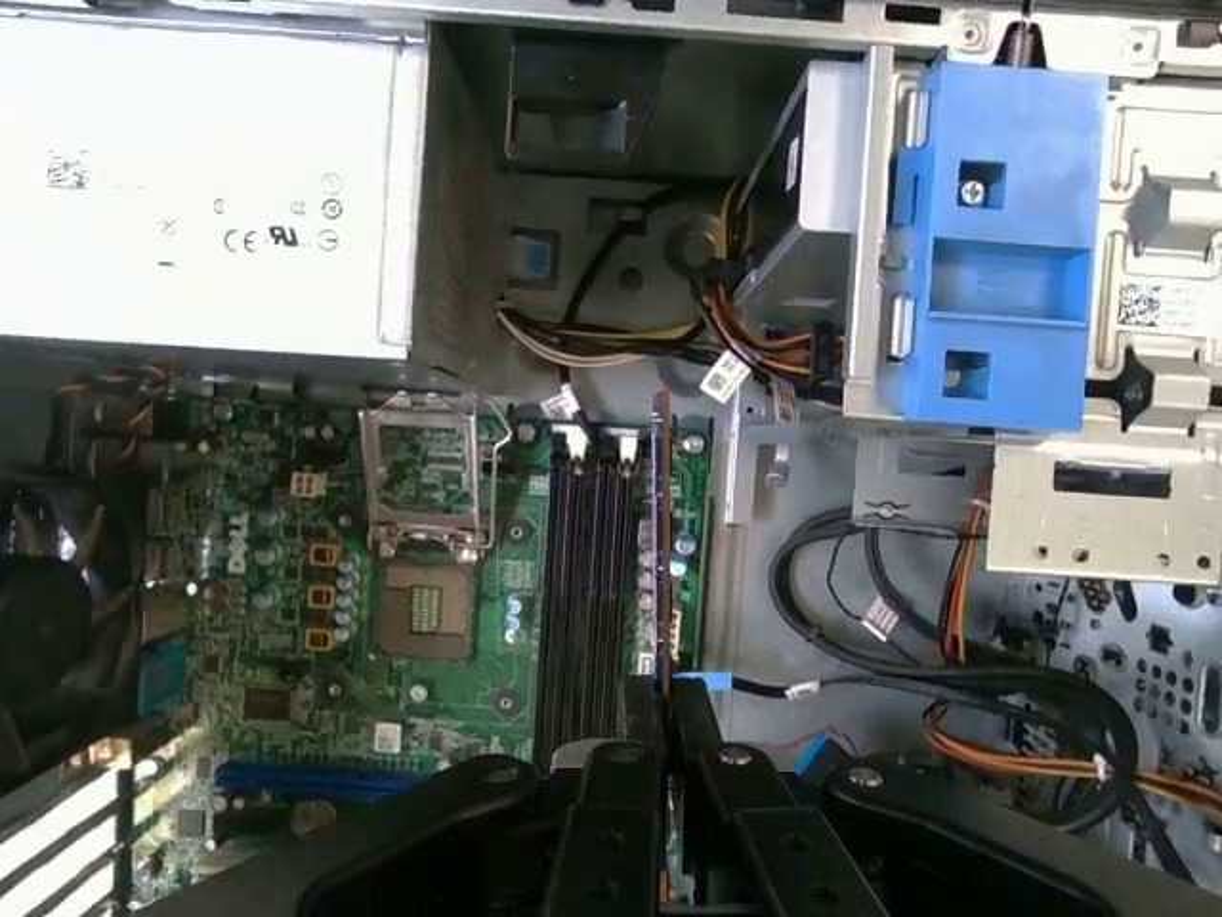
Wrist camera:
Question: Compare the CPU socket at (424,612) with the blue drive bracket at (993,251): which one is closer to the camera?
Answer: The blue drive bracket

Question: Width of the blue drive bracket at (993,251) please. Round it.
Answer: 5 centimeters

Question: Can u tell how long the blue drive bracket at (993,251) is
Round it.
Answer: 8 centimeters

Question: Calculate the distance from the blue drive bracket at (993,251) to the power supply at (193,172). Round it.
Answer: 19 centimeters

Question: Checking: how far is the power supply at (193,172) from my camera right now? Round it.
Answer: 18 centimeters

